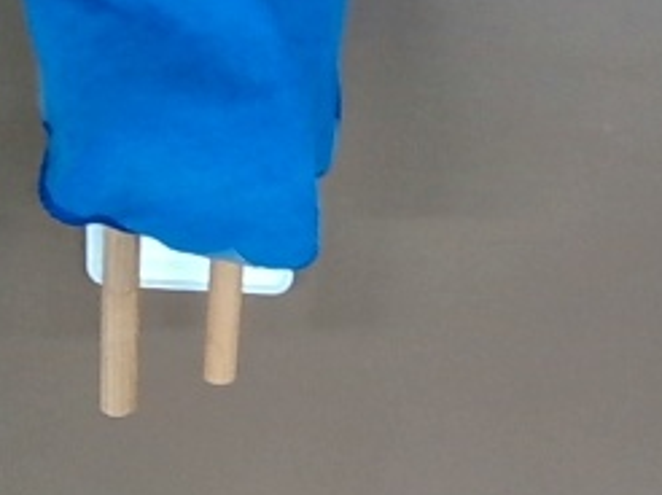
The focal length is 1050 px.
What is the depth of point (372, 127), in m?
0.535
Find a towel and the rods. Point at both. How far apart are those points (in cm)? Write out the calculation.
Towel: at (184, 60), depth ≈ 36.1 cm
Rods: at (119, 359), depth ≈ 42.2 cm
Offset across the image ≈ 11.8 cm
Depth offset = 42.2 − 36.1 = 6.1 cm
Distance = √(offset across the image² + depth offset²) = √(11.8² + 6.1²) = 13.3 cm
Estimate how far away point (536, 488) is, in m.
0.628
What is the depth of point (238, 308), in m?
0.456
